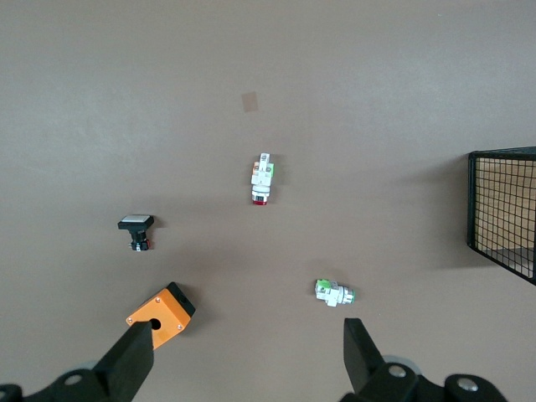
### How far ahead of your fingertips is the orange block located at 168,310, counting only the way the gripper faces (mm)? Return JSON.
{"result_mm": 355}

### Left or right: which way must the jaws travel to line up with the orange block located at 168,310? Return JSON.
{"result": "left"}

